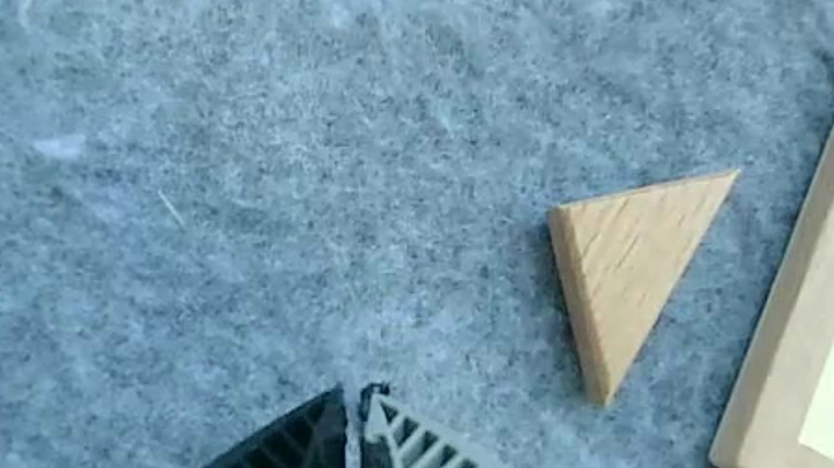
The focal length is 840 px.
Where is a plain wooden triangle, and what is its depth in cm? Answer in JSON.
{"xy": [636, 266], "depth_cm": 14.0}
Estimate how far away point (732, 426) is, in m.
0.143
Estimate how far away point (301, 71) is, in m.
0.141
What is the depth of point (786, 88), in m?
0.159
